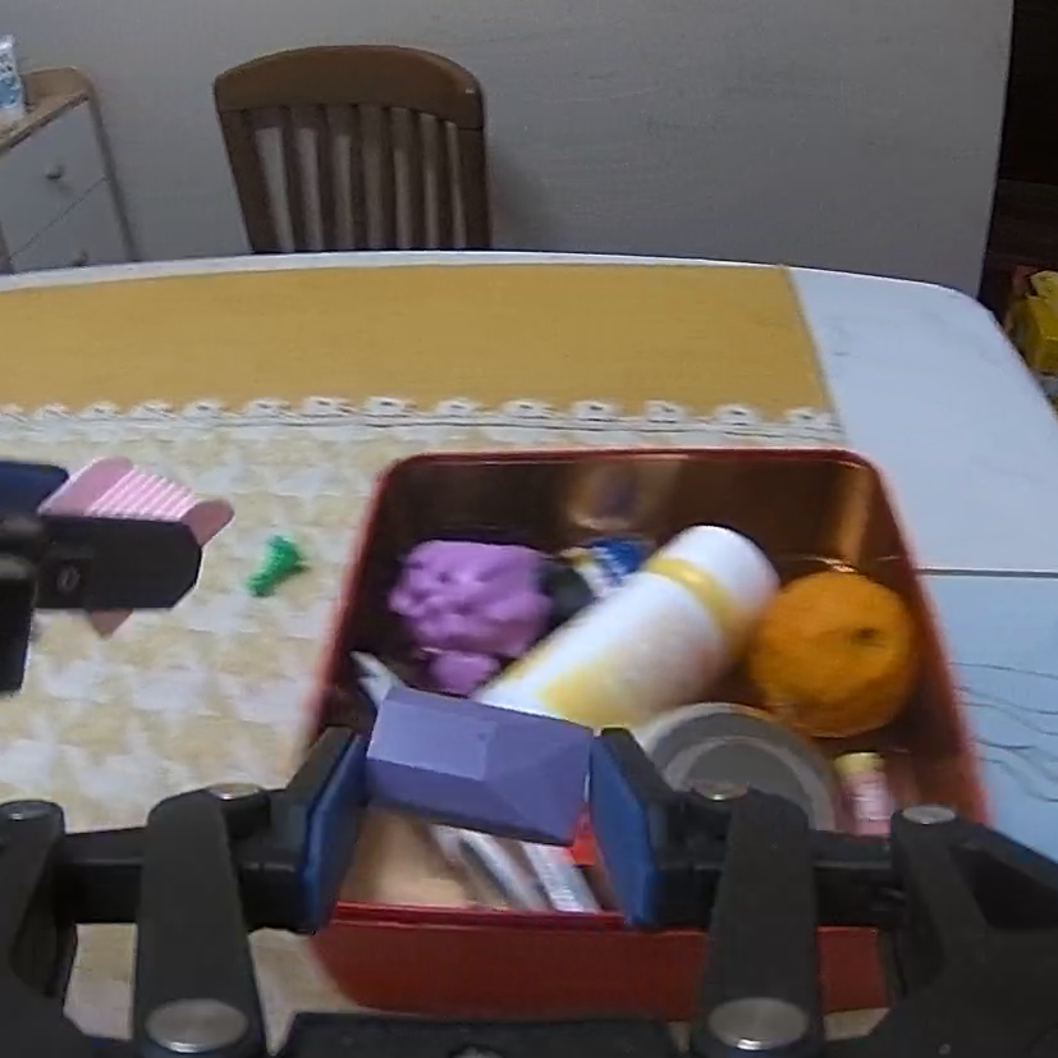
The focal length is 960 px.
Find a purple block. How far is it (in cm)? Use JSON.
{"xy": [454, 761], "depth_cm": 13.8}
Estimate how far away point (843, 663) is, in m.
0.27
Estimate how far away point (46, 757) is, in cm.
33.2
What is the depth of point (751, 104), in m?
1.15
